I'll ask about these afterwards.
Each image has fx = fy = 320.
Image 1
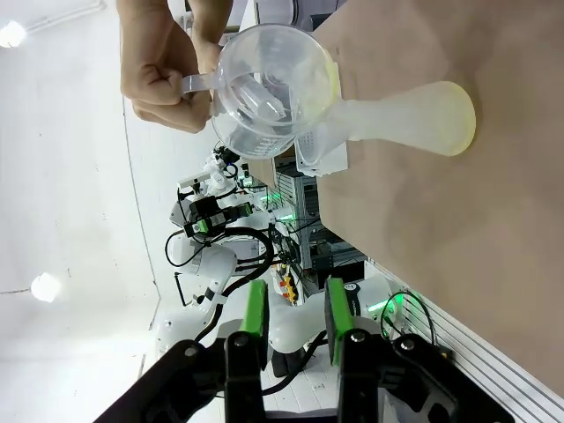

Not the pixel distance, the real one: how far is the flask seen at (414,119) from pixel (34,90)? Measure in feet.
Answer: Around 15.6 feet.
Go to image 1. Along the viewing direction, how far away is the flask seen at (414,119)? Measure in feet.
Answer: About 1.1 feet from the camera.
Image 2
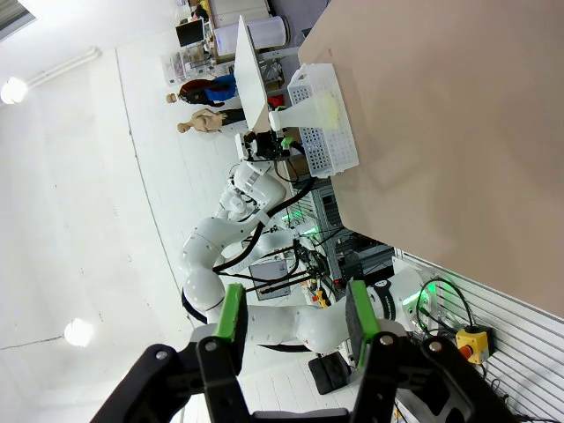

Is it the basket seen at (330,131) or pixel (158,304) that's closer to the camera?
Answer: The basket seen at (330,131) is nearer.
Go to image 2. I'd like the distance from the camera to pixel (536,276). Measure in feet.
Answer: 1.0 feet from the camera.
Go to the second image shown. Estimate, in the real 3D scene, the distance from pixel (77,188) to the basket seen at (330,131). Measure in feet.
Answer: I get 13.4 feet.
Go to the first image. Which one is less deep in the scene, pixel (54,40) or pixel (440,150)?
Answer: pixel (440,150)
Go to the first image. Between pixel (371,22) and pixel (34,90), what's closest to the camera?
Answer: The nearer one is pixel (371,22).
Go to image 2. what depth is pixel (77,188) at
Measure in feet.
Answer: About 11.9 feet from the camera.
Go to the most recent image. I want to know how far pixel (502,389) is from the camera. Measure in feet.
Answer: Approximately 1.8 feet.
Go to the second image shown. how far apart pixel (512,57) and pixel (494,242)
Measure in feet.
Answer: 0.8 feet or so.
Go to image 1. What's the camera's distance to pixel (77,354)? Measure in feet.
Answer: Pixel (77,354) sits about 9.6 feet away.
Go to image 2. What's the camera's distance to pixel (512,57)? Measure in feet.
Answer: Around 0.9 feet.
